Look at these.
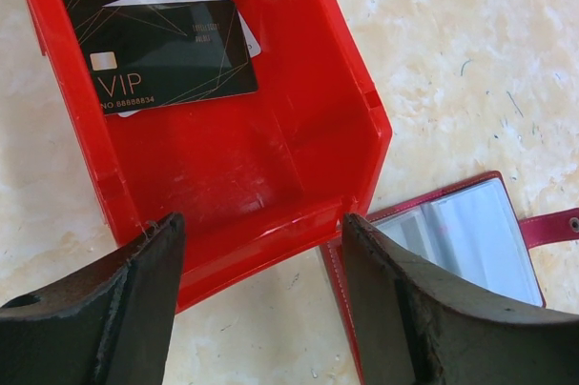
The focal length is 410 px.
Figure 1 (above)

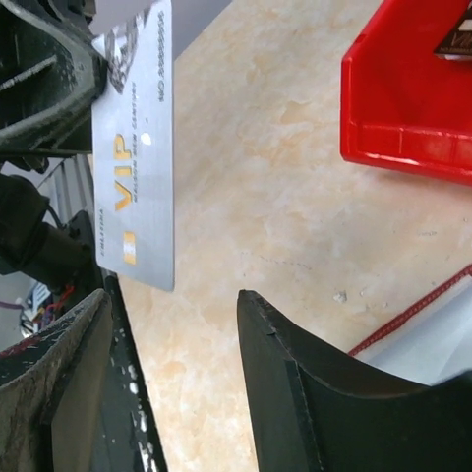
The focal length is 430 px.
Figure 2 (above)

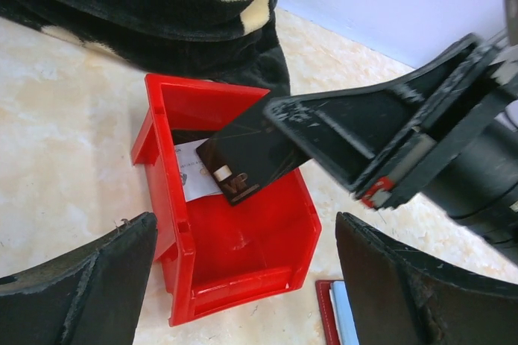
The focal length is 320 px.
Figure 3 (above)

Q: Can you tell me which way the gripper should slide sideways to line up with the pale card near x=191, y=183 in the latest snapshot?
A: Left.
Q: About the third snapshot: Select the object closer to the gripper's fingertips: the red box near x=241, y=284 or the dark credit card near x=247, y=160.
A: The dark credit card.
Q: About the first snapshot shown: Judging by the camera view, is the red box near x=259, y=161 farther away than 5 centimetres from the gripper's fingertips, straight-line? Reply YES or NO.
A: YES.
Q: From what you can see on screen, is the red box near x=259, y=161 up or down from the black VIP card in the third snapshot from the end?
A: Down.
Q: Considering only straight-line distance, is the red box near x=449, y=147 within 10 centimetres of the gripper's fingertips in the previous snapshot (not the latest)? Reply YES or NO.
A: NO.
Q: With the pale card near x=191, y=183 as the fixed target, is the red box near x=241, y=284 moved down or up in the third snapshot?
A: Up.
